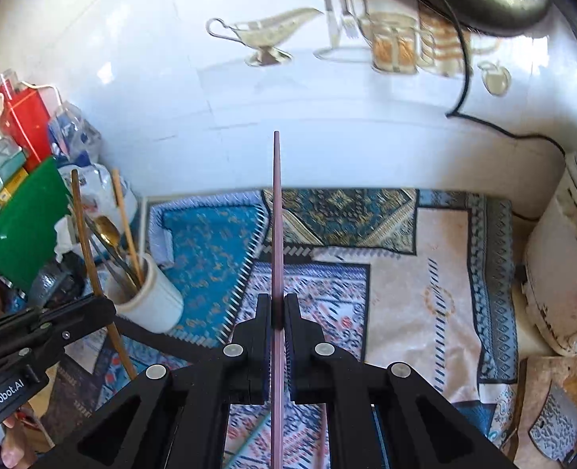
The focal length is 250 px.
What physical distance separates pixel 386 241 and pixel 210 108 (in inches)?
12.73

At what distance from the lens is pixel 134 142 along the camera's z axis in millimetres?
358

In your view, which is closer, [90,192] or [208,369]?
[208,369]

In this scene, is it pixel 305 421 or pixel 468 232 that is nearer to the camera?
pixel 305 421

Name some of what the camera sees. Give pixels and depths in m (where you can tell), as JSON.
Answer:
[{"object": "green board", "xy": [22, 221]}, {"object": "cup", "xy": [153, 293], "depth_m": 0.261}, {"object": "white rice cooker", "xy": [562, 265]}, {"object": "black cable", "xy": [479, 118]}, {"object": "thin purple chopstick", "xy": [277, 237]}, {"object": "patterned cloth", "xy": [419, 257], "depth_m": 0.329}]

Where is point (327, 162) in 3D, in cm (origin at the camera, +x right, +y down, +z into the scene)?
(5.6, -10.2, 33.5)

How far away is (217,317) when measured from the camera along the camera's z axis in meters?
0.316

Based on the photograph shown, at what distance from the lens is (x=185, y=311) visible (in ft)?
1.074

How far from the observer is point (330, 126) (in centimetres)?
29.1

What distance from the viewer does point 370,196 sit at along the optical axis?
341 millimetres

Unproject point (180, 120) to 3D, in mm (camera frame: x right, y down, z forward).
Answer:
(-160, -175, 316)

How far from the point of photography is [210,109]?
29.7 centimetres

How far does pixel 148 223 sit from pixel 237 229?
0.210 meters

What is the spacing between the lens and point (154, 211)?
424 mm

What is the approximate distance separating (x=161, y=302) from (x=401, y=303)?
0.315 metres

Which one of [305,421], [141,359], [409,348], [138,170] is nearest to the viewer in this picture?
[305,421]

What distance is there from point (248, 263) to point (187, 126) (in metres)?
0.233

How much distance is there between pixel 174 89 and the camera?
10.80 inches
